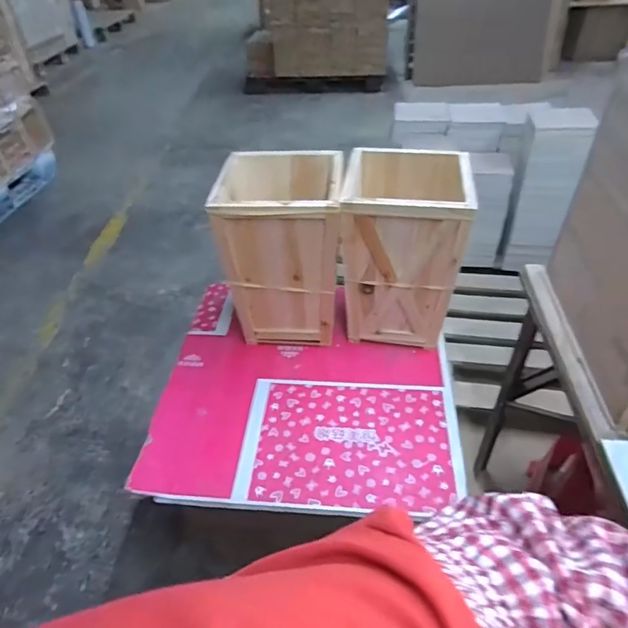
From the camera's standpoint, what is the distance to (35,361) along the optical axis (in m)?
1.745

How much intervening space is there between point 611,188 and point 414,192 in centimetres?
46.5

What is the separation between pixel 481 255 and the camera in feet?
6.062

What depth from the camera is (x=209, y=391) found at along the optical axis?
40.47 inches

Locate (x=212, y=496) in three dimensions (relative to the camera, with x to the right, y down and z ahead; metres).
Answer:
(-0.183, 0.328, 0.847)

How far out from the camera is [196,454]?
0.900 meters

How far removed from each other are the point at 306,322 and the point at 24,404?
1.203 meters

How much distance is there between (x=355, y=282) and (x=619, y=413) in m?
0.534

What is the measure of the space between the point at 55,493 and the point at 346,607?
1.439 metres

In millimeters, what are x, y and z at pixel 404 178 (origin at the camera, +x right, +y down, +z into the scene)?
(201, -302, 1048)

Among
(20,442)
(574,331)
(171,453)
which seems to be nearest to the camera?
(574,331)

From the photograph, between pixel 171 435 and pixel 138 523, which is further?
pixel 138 523

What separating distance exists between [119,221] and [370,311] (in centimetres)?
194.2

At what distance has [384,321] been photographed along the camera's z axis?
1.052m

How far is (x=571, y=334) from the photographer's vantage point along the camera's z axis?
73.2cm

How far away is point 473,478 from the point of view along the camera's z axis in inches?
50.83

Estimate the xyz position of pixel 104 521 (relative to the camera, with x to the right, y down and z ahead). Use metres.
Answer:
(-0.577, 0.571, 1.302)

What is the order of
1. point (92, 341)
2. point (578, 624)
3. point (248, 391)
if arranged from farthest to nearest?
point (92, 341) → point (248, 391) → point (578, 624)

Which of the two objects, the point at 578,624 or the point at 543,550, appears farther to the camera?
the point at 543,550

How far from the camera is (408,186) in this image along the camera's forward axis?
1.055 meters

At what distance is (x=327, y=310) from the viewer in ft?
3.430

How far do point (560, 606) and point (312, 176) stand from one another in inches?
37.53

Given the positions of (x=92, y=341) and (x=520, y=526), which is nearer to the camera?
(x=520, y=526)
